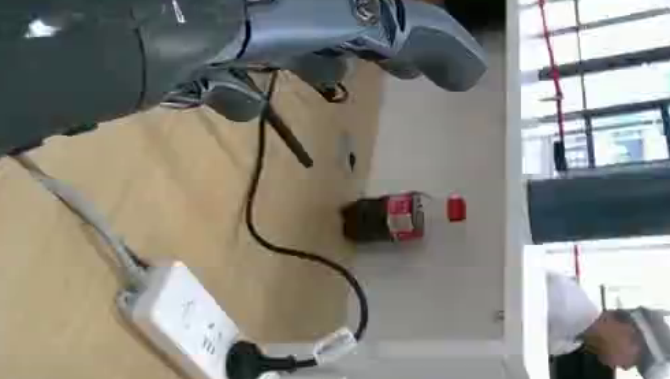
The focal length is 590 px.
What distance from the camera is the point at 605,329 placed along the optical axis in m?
1.901

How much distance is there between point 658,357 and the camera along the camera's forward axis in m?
1.812

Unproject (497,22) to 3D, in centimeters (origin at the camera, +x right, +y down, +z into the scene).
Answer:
(27.2, -27.9, 100.2)

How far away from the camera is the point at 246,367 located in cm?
46.7

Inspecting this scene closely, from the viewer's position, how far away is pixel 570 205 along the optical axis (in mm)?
581

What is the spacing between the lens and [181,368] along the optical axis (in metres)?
0.451

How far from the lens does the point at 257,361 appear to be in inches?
18.61

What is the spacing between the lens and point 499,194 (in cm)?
75.1

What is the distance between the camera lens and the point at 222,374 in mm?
457

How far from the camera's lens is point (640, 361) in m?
1.836
